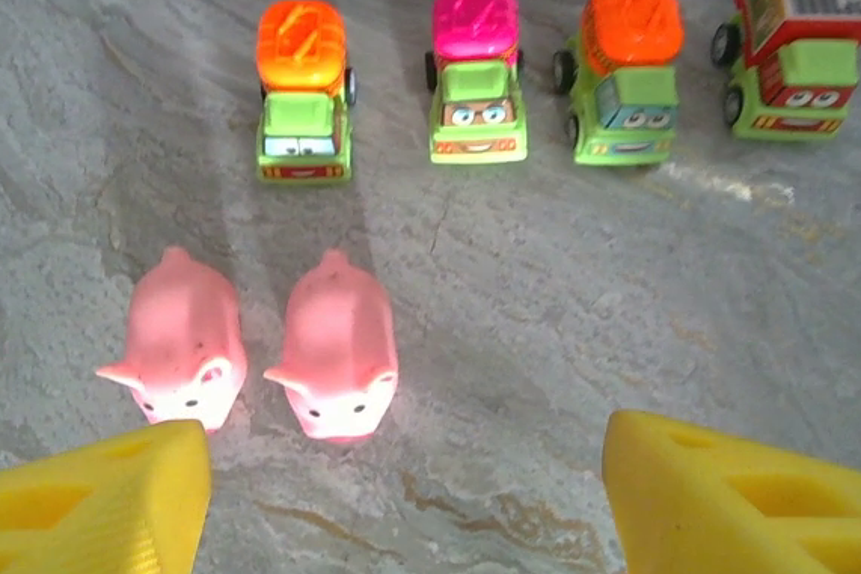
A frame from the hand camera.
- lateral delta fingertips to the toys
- 0.7 inches to the left
